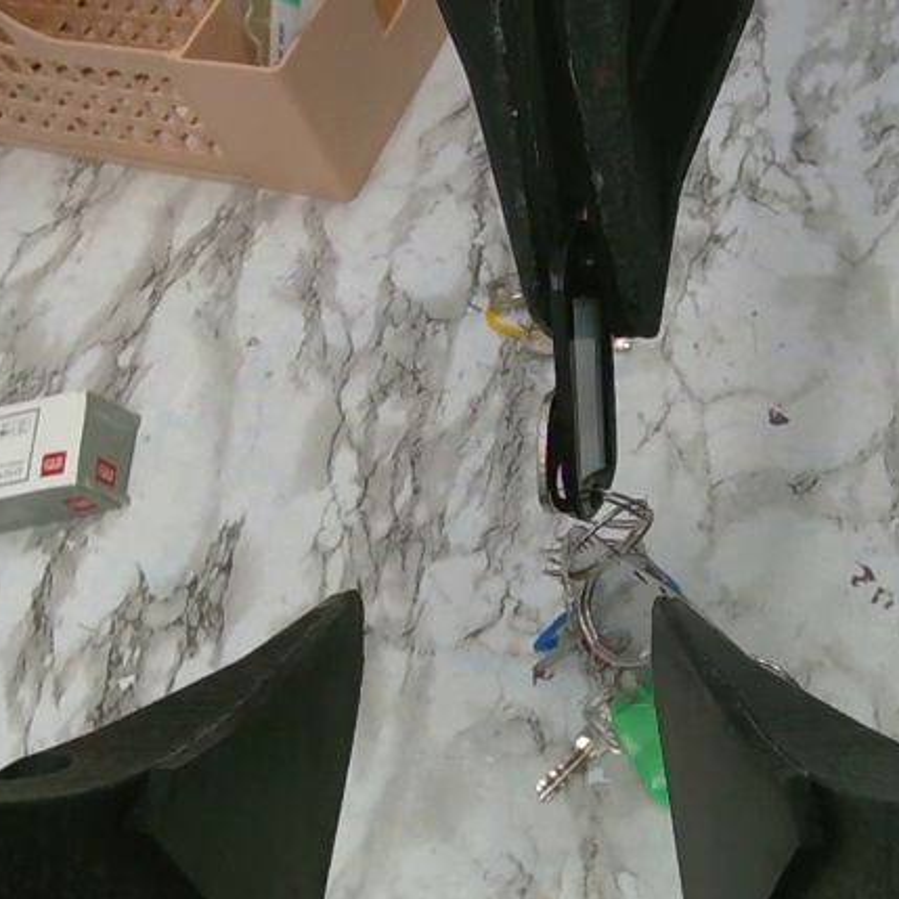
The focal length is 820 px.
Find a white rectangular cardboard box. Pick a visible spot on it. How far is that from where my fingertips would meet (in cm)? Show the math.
Where the fingertips would meet: at (506, 617), depth: about 14.9 cm
White rectangular cardboard box: at (49, 459), depth: about 39.3 cm
Forward = object depth - fingertip depth = 39.3 - 14.9 = 24.4 cm
Right of the fingertips: about -23.2 cm
Down from the fingertips: about -4.5 cm
Distance = sqrt(forward^2 + right^2 + down^2) = sqrt(24.4^2 + (-23.2)^2 + (-4.5)^2) = 34.0 cm
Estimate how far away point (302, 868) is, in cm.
11.0
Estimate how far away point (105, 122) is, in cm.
48.3
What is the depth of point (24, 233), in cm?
51.3
